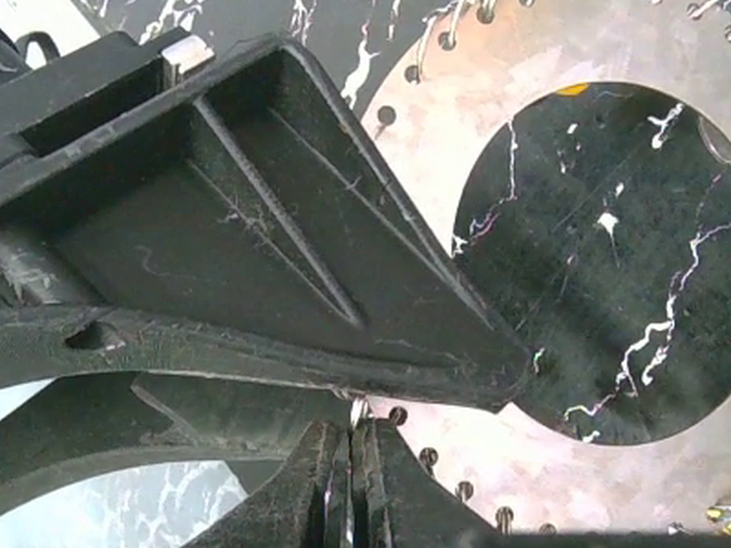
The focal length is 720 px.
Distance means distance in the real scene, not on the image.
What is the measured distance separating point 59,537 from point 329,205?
0.54 meters

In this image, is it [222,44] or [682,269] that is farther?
[222,44]

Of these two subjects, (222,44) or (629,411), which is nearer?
(629,411)

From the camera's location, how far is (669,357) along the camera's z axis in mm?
223

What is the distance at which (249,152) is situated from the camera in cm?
14.1

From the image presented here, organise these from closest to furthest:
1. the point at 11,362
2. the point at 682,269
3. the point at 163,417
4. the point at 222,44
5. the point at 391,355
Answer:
the point at 11,362
the point at 391,355
the point at 163,417
the point at 682,269
the point at 222,44

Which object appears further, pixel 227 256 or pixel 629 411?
pixel 629 411

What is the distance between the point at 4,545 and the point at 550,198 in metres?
0.64

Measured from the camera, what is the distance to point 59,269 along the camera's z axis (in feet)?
0.37

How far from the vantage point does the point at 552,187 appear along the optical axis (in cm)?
25.0

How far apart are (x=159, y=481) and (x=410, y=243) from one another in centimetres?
36.0

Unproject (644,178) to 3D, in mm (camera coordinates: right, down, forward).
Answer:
(87, -30, 228)

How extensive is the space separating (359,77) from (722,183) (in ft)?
0.52

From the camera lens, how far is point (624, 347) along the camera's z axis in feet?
0.77

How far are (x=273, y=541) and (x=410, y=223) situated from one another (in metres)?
0.07

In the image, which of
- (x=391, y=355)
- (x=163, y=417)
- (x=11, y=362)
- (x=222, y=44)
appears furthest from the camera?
(x=222, y=44)

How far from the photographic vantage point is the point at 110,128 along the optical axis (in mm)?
118

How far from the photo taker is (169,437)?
159 mm

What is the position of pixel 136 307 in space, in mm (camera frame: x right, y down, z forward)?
(-39, 6, 121)

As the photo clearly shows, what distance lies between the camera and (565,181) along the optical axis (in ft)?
0.81

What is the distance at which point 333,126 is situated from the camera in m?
0.14

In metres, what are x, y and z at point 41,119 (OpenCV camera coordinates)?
(-0.056, -0.027, 0.127)
